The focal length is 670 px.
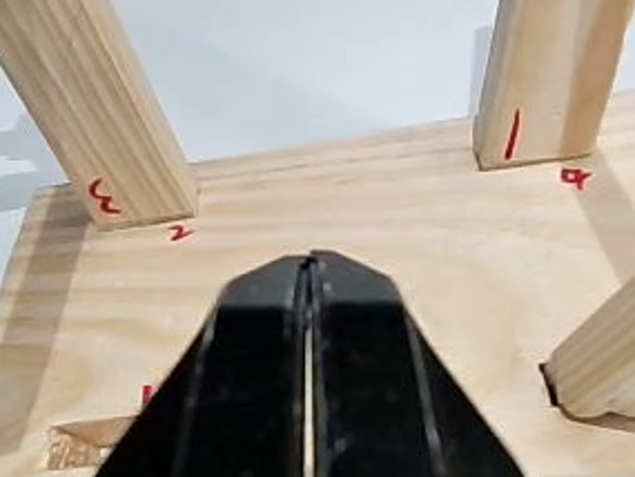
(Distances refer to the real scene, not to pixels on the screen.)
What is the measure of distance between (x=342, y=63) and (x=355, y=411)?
0.921 feet

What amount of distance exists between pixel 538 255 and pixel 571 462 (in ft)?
0.212

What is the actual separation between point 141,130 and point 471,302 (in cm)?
11.7

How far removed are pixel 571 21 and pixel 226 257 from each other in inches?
5.06

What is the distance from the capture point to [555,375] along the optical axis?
17.2cm

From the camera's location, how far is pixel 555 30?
0.658 feet

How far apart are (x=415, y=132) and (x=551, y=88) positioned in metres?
0.054

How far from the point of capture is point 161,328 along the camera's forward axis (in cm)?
21.0

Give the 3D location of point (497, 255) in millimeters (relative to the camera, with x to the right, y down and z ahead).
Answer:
(55, 5, 208)

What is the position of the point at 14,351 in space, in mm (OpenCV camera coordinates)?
(-97, 36, 216)

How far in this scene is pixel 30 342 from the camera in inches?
8.57

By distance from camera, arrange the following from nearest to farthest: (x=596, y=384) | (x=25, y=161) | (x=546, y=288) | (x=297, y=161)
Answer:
(x=596, y=384) < (x=546, y=288) < (x=297, y=161) < (x=25, y=161)

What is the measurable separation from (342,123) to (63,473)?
181 millimetres

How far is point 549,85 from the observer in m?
0.213

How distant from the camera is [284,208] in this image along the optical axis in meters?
0.233

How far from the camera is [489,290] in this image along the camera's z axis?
19.8cm

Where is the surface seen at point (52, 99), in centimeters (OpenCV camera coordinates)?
(-8.4, -4.4, 21.1)

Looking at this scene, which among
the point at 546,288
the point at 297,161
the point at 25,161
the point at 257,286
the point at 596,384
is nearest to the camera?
the point at 257,286

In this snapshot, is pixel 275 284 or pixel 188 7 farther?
pixel 188 7

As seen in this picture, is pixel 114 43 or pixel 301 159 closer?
pixel 114 43

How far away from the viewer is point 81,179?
232mm

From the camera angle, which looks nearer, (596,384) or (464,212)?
(596,384)

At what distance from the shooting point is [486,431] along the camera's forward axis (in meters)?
0.067
